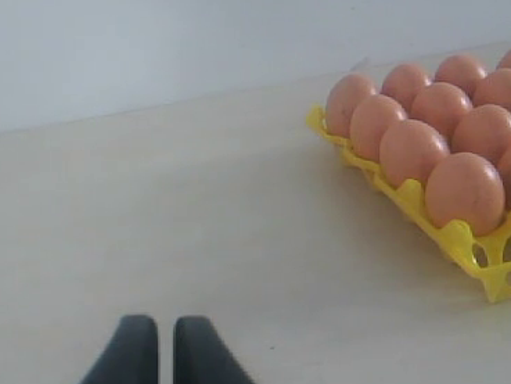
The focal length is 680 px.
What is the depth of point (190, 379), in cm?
9.2
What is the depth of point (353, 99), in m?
0.49
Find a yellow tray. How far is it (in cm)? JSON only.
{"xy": [507, 258], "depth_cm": 38.0}
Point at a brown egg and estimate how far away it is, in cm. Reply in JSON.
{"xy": [464, 189], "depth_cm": 37.8}
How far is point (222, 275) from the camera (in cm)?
43.7
